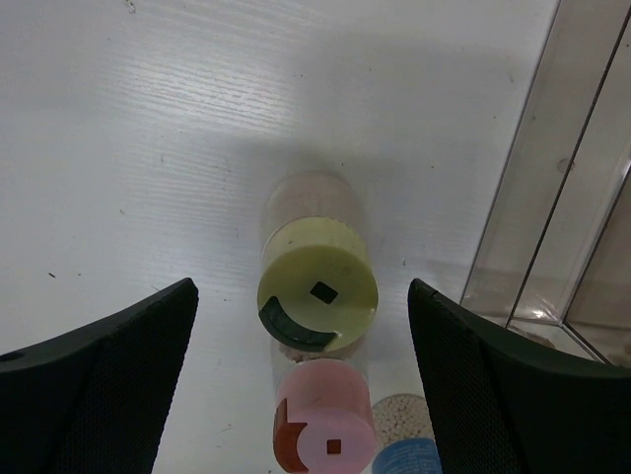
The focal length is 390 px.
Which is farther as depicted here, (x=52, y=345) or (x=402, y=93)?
(x=402, y=93)

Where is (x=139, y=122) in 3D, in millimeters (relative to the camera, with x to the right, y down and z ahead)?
(-103, -69, 225)

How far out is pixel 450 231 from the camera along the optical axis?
0.252 meters

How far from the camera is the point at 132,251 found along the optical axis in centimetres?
25.2

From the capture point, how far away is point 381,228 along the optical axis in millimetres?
250

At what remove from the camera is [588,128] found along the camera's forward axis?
231 millimetres

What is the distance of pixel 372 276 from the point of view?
145 mm

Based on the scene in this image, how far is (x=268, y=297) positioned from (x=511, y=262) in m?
0.188

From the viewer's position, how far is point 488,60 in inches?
8.56

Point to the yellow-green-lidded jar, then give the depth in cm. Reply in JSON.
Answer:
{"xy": [317, 290], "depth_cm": 14.6}

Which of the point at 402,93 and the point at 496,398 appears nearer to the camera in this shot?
the point at 496,398

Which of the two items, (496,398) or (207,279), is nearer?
(496,398)

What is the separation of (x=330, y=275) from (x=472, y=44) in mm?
163

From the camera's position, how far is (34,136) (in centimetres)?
22.6

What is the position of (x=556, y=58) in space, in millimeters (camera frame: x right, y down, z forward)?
(136, -102, 215)

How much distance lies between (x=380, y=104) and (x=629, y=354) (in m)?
0.256

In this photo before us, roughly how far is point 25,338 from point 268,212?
0.654 feet

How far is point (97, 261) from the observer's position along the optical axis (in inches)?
9.99
